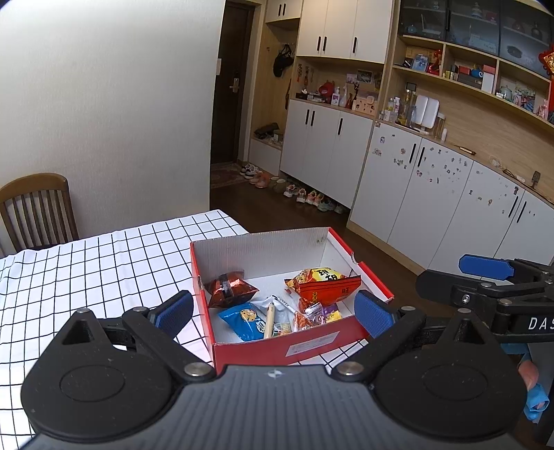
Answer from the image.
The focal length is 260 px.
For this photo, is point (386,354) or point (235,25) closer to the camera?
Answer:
Weighing point (386,354) against point (235,25) for camera distance, the nearer is point (386,354).
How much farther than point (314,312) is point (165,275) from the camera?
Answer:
Seen from the camera, point (165,275) lies further off than point (314,312) by about 9.5 centimetres.
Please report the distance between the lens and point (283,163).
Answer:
Point (283,163) has a depth from the camera of 265.2 centimetres.
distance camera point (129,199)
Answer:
The picture puts point (129,199) at a depth of 115.3 centimetres.
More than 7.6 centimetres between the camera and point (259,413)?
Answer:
nope
